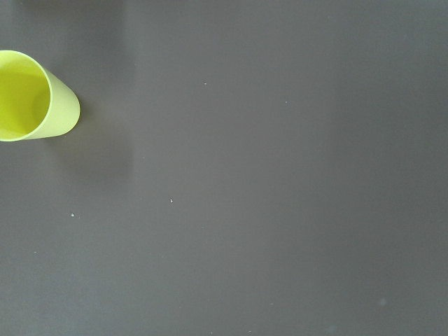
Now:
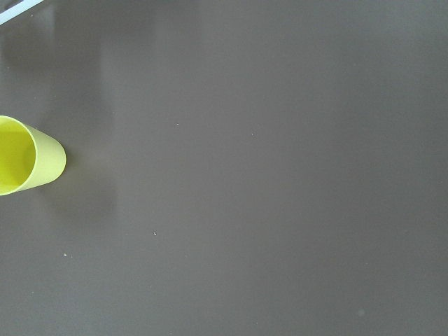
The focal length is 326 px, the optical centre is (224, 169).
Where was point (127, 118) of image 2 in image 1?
[149, 72]
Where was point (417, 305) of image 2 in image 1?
[441, 300]
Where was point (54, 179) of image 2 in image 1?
[66, 132]
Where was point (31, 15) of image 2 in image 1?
out of view
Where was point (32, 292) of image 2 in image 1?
[34, 251]
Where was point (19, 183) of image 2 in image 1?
[27, 131]
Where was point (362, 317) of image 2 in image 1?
[383, 307]
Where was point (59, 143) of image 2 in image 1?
[74, 93]
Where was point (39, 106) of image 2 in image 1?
[54, 49]
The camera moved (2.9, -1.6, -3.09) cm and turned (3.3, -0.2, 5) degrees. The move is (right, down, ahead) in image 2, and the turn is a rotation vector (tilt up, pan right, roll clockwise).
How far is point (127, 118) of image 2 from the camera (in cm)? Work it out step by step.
Match in image 1: (149, 72)
Lens distortion: small
Without the rotation = (149, 72) rotated by (-3.3, 0.2, -5) degrees = (144, 99)
Shift in y = 99 − 118 = -19 px
Pixels from centre = 99 − 169 = -70 px
Depth = (focal length × move down − pixels from centre × move ahead) / shift = (326 × (-1.6) − (-70) × (-3.09)) / (-19) = (-521.6 − 216.3) / (-19) = -737.9 / (-19) = 38.8 cm
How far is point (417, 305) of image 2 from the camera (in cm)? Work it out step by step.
Match in image 1: (441, 300)
Lens distortion: small
Without the rotation = (441, 300) rotated by (-3.3, 0.2, -5) degrees = (460, 302)
Shift in x = 460 − 417 = 43 px
Pixels from centre = 460 − 224 = 236 px
Depth = (focal length × move right − pixels from centre × move ahead) / shift = (326 × 2.9 − 236 × (-3.09)) / 43 = (945.4 − (-729.24)) / 43 = 1674.64 / 43 = 38.9 cm
